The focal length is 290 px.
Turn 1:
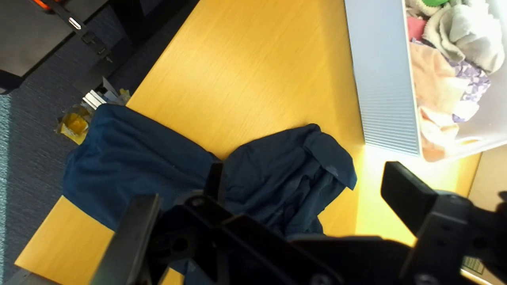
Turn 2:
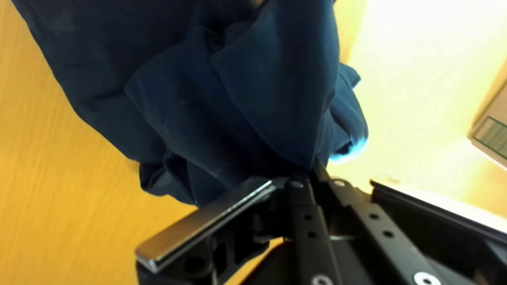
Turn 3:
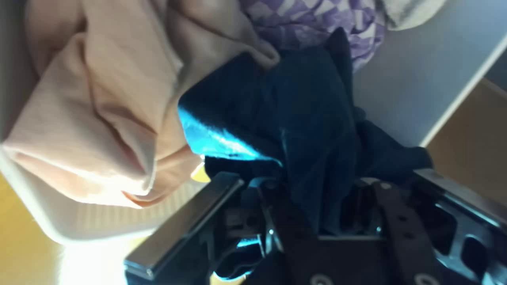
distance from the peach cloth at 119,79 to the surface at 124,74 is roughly 0.4 cm
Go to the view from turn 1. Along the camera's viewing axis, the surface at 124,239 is 9.2 cm out.
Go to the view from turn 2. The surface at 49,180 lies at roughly 29.6 cm from the camera.
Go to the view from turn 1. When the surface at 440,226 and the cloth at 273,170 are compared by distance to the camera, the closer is the surface at 440,226.
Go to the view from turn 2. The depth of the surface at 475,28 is 33.0 cm.
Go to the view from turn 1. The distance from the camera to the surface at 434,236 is 8.7 cm.
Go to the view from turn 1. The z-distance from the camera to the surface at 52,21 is 43.7 cm.
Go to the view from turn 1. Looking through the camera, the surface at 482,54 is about 58.3 cm away.
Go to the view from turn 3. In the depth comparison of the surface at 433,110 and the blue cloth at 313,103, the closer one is the blue cloth at 313,103.
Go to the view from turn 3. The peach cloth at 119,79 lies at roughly 15.1 cm from the camera.
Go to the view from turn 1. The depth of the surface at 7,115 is 108.5 cm.
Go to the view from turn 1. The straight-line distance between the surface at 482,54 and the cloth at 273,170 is 48.0 cm.
